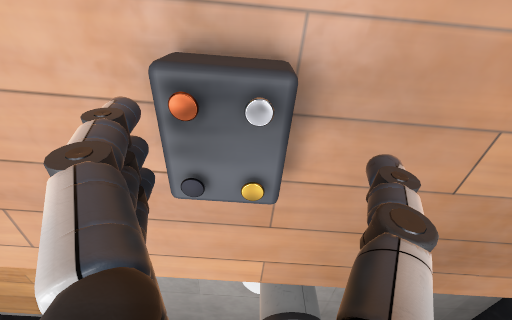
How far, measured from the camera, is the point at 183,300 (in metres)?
2.109

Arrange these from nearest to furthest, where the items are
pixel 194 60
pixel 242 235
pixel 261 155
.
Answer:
1. pixel 194 60
2. pixel 261 155
3. pixel 242 235

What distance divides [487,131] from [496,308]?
2.997m

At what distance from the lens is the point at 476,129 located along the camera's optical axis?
21.1cm

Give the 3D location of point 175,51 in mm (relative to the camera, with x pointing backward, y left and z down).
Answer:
(-178, 65, -87)

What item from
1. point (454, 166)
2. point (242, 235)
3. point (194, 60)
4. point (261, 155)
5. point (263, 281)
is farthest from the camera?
point (263, 281)

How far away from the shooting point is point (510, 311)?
1.906m

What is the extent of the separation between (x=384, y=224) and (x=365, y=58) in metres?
0.148

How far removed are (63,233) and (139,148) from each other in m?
0.085

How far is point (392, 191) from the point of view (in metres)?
0.102

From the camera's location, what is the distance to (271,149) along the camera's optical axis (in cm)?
17.0

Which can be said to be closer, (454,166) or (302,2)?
(302,2)

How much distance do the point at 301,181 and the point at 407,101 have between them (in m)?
0.125

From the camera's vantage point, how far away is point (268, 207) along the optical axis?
10.81 inches

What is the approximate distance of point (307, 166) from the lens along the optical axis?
0.239 meters

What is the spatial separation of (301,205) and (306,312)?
408 mm

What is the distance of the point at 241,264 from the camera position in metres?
0.345

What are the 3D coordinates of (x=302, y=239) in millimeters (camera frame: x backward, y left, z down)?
(-308, -65, 111)

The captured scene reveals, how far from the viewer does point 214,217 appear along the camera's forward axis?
286 millimetres

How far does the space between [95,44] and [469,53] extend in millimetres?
297

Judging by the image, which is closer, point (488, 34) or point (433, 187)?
point (488, 34)

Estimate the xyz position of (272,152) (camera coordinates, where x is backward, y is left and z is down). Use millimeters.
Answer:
(-171, -13, -6)

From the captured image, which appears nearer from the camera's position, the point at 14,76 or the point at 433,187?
the point at 14,76
